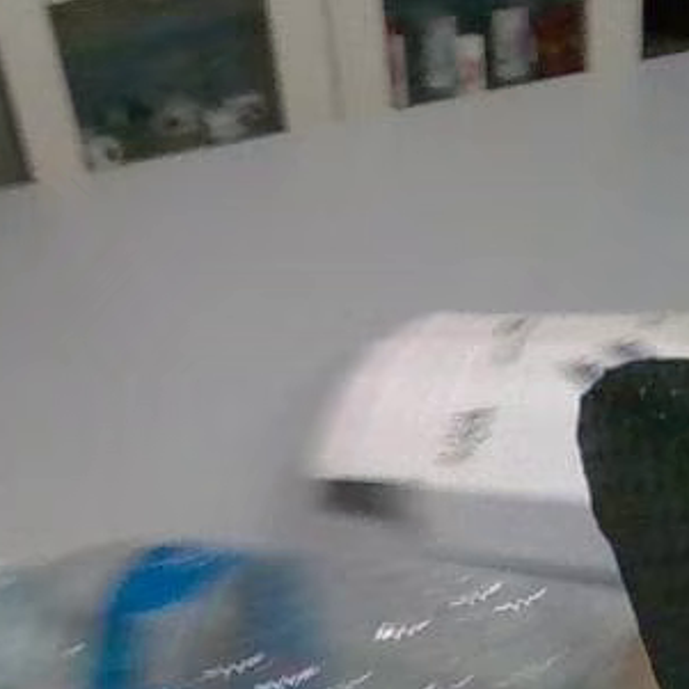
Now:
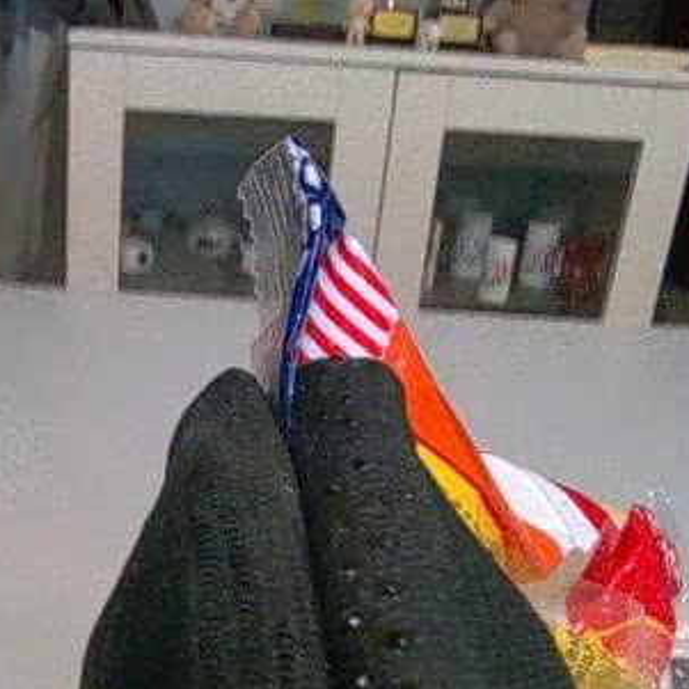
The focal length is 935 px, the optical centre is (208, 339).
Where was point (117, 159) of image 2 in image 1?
[53, 58]
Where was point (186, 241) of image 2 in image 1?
[152, 126]
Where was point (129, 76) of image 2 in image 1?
out of view
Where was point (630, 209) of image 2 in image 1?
out of view
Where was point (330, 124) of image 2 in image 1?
out of view
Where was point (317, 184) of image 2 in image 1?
moved
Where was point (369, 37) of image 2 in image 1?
out of view
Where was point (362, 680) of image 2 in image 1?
on the gripper
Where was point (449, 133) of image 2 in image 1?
out of view
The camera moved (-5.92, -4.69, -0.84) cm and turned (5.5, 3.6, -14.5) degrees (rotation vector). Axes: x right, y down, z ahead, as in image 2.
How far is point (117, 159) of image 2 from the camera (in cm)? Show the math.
In image 1: (53, 58)
Lens distortion: small
Without the rotation = (53, 58) rotated by (-5.5, -3.6, 14.5) degrees = (61, 114)
Disparity in x = 61 - 117 = -56 px
Pixels from centre = 61 - 208 = -147 px
Depth = (focal length * move right - pixels from centre * move ahead) / disparity = (935 * (-5.92) - (-147) * (-0.84)) / (-56) = (-5535.2 - 123.48) / (-56) = -5658.68 / (-56) = 101.0 cm
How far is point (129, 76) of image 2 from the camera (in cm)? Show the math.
In image 1: out of view, so can't triangulate
Depth: about 98.6 cm
